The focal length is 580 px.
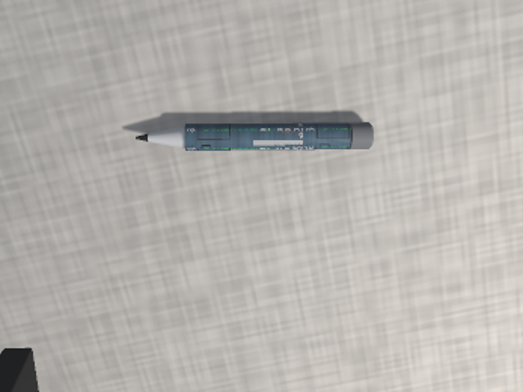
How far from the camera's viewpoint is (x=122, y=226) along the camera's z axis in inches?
11.56

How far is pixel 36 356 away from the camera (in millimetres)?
314

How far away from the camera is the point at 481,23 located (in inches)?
10.88

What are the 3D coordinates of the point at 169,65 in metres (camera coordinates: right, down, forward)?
(-0.043, -0.061, 0.270)

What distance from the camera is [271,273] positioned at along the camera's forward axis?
1.016ft

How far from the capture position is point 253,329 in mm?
320

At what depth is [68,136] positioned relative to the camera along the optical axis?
27.6 centimetres

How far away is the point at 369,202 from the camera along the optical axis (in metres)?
0.301

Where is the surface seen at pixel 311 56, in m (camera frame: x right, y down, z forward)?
(0.023, -0.065, 0.274)

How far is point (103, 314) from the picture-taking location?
1.014ft

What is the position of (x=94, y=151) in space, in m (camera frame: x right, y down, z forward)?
(-0.082, -0.022, 0.280)

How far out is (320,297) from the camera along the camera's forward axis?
0.317 metres

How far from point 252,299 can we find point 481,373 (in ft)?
0.466
